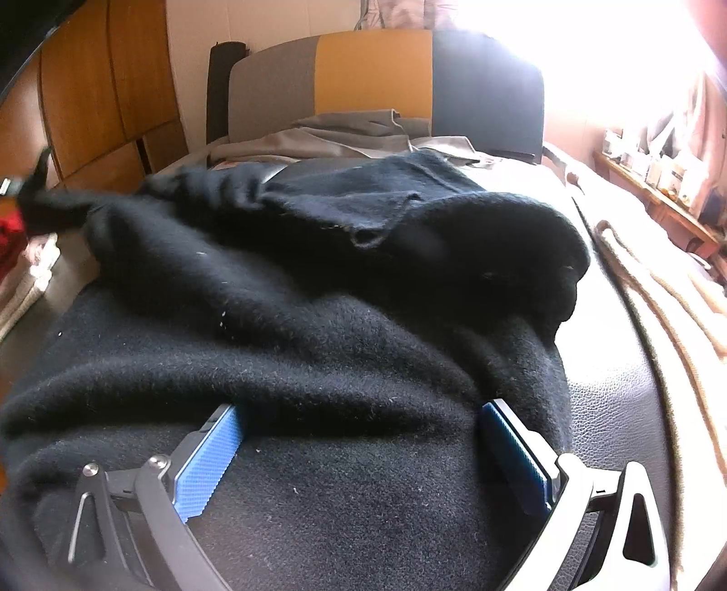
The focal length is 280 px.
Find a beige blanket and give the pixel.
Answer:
(659,291)

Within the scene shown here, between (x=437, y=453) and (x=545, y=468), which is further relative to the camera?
(x=437, y=453)

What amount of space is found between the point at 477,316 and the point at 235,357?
110 millimetres

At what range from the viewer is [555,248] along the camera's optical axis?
10.5cm

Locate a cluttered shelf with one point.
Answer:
[659, 182]

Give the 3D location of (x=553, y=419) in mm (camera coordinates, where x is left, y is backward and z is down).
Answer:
(-78, -88, 44)

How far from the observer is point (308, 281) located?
136 mm

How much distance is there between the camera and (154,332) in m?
0.115

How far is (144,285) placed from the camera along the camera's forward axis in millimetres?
121

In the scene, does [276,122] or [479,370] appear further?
[276,122]

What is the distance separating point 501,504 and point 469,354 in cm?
6.6

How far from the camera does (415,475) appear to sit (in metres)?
0.088

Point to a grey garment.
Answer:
[327, 132]

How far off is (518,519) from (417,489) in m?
0.042

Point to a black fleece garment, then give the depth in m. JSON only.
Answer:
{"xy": [318, 282], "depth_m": 0.136}

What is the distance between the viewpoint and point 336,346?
0.371ft

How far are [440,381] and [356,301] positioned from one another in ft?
0.170

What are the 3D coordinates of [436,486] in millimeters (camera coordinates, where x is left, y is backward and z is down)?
(-27, -85, 64)

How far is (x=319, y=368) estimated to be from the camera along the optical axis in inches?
4.28

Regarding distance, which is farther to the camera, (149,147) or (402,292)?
(149,147)

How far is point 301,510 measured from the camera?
0.079m
